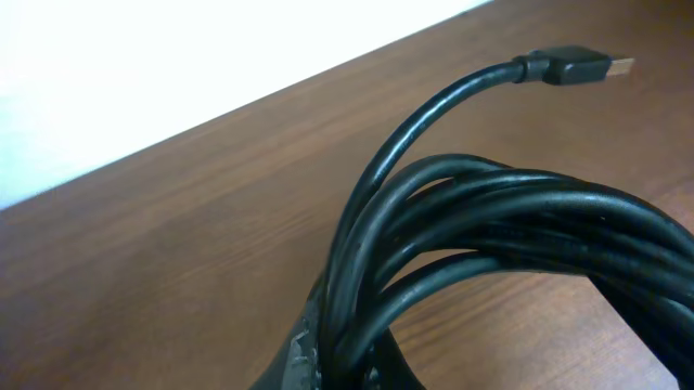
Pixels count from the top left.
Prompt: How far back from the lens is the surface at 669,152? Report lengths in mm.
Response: 400 mm

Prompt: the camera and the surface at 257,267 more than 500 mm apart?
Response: nope

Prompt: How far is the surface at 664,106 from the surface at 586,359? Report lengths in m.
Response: 0.348 m

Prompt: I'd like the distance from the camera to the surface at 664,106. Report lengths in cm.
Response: 43.8 cm

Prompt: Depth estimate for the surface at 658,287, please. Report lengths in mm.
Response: 77 mm

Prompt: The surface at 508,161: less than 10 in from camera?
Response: nope

